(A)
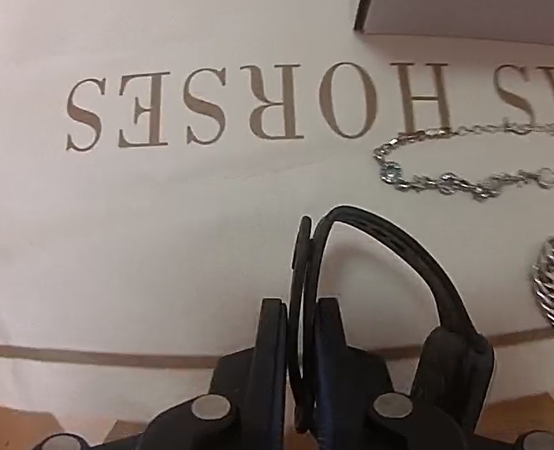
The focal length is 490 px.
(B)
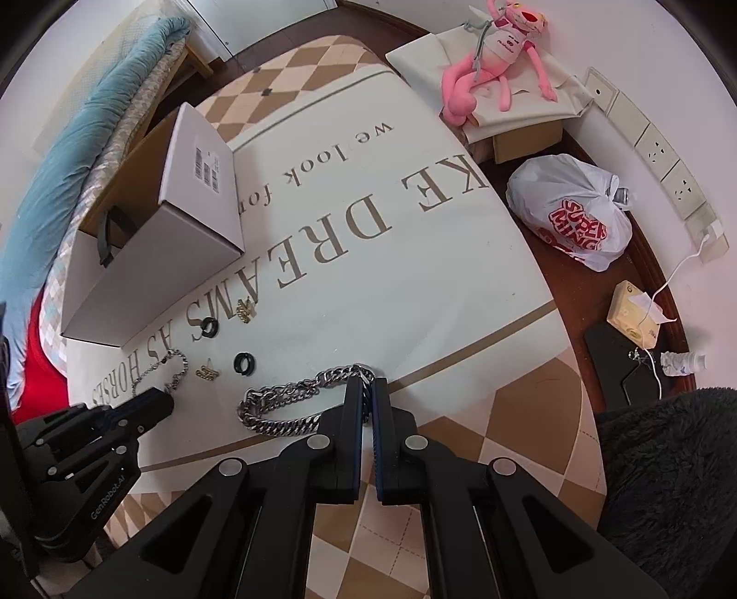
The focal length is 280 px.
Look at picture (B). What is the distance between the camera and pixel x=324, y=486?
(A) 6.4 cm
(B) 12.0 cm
(A) 6.4 cm
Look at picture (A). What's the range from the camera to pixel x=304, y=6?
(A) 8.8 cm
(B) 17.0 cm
(B) 17.0 cm
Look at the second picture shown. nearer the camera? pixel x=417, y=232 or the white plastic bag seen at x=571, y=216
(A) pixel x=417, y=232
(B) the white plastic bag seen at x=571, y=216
(A) pixel x=417, y=232
